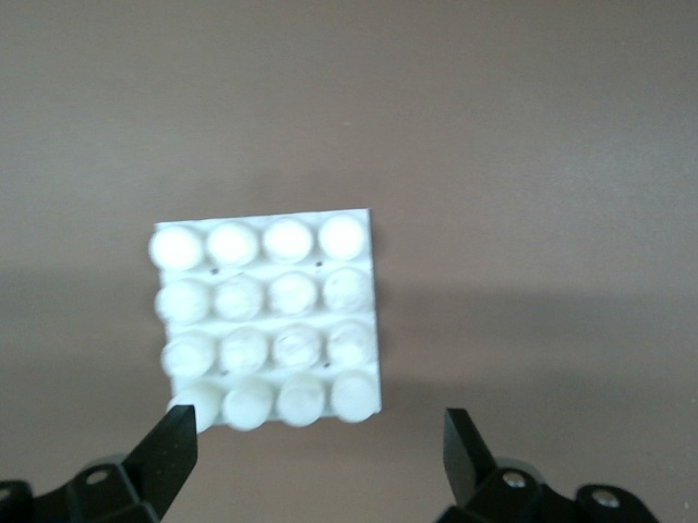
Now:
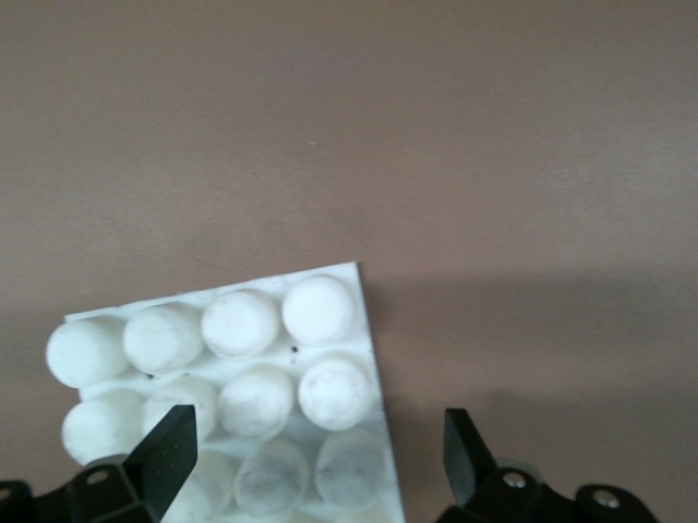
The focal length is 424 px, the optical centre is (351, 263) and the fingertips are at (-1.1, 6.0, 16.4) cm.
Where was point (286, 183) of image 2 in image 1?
[325, 149]
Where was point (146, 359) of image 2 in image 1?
[221, 256]
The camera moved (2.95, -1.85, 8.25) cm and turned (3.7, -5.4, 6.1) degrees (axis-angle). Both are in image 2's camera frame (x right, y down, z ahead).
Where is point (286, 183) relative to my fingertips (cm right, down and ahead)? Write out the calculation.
Match in image 1: (325, 149)
Lens distortion: small
Corrected for the turn = (325, 149) rotated by (-3.7, 5.4, -6.1) degrees = (355, 179)
Shift in x = 355 - 286 = 69 px
Pixels from centre = 355 - 351 = 4 px
Depth = (focal length * move right - pixels from centre * move ahead) / shift = (424 * 2.95 - 4 * 8.25) / 69 = (1250.8 - 33) / 69 = 1217.8 / 69 = 17.6 cm
Right of the camera = (x - centre x) * depth / focal length = (286 - 351) * 17.6 / 424 = -2.7 cm
Down from the camera = (y - centre y) * depth / focal length = (183 - 263) * 17.6 / 424 = -3.3 cm
From the fingertips = (right, down, depth) - fingertips = (-2.7, -3.3, 17.6) - (-1.1, 6.0, 16.4) = (-1.6, -9.3, 1.2) cm
Between the fingers? no
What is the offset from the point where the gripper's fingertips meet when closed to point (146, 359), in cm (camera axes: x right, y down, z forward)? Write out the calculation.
Match in image 1: (221, 256)
Lens distortion: small
Corrected for the turn = (221, 256) rotated by (-3.7, 5.4, -6.1) degrees = (265, 295)
Shift in x = 265 - 146 = 119 px
Pixels from centre = 265 - 351 = -86 px
Depth = (focal length * move right - pixels from centre * move ahead) / shift = (424 * 2.95 - (-86) * 8.25) / 119 = (1250.8 - (-709.5)) / 119 = 1960.3 / 119 = 16.5 cm
Right of the camera = (x - centre x) * depth / focal length = (146 - 351) * 16.5 / 424 = -8.0 cm
Down from the camera = (y - centre y) * depth / focal length = (359 - 263) * 16.5 / 424 = 3.7 cm
From the fingertips = (right, down, depth) - fingertips = (-8.0, 3.7, 16.5) - (-1.1, 6.0, 16.4) = (-6.9, -2.3, 0.1) cm
Between the fingers? no
